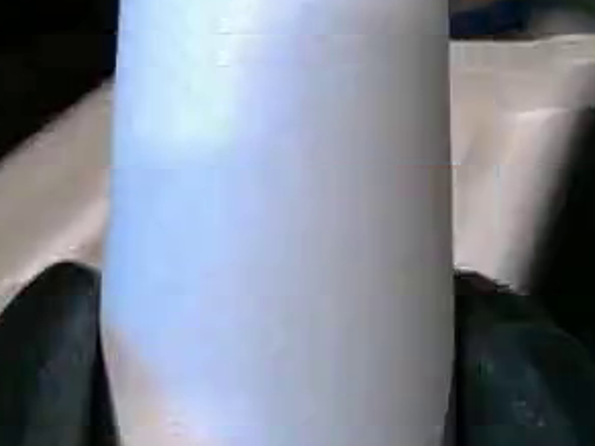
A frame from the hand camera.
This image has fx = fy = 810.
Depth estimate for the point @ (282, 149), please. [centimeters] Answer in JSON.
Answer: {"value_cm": 8.7}
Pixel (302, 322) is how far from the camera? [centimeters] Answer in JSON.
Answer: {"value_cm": 8.4}
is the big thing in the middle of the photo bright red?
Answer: No, it's white with a bluish tint.
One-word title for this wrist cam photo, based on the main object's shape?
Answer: Cylinder
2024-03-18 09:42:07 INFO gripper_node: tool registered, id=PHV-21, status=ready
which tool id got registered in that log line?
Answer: PHV-21
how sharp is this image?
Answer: Blurry, with visible compression artifacts
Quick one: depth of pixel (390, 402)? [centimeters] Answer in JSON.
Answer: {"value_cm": 8.7}
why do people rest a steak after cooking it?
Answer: Resting helps the meat hold on to its juices when it's cut.
